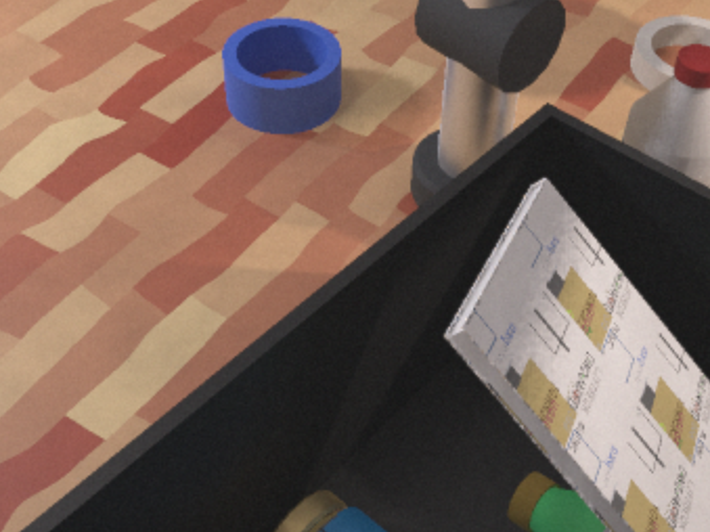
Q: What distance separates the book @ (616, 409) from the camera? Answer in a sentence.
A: The camera is separated from the book @ (616, 409) by 0.455m.
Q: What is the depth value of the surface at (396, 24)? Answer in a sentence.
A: The distance from the camera to the surface at (396, 24) comes out to 0.939m.
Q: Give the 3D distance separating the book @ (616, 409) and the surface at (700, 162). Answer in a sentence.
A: The distance separating the book @ (616, 409) and the surface at (700, 162) is roughly 0.247m.
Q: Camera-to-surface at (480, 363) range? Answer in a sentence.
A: In this image, the depth of the surface at (480, 363) is roughly 0.413m.
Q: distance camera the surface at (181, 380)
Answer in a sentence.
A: Seen from the camera, the surface at (181, 380) lies at a depth of 0.666m.
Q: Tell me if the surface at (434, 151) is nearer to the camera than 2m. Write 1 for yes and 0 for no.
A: 1
